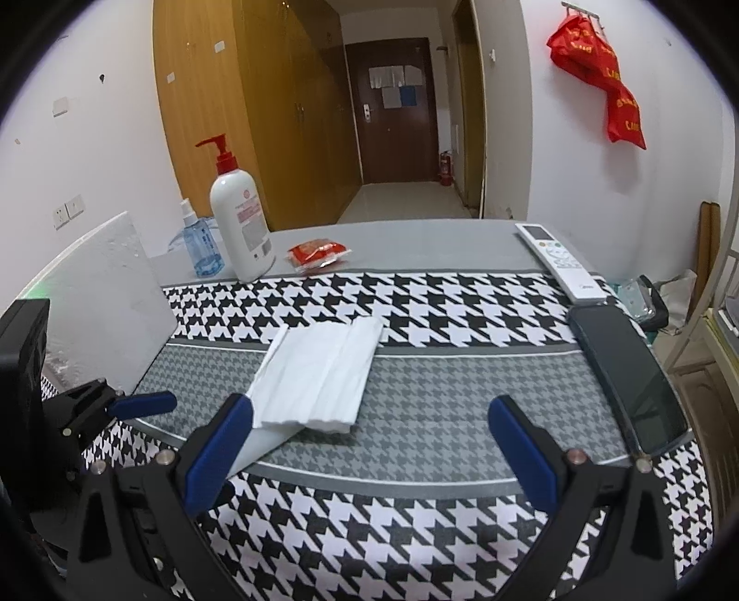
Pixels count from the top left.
### Check whether the point at (416, 355) lies at a greater depth than the point at (394, 277).
no

### Pick the farther one: the point at (283, 81) or the point at (276, 335). Reply in plain English.
The point at (283, 81), by depth.

### Measure the straight-line distance from the point at (565, 230) to the point at (276, 335). Reply in plain English.
Around 135.6 centimetres, point to point.

### What distance is the point at (345, 147) from the camera at? Reply in plain English.
About 273.9 centimetres.

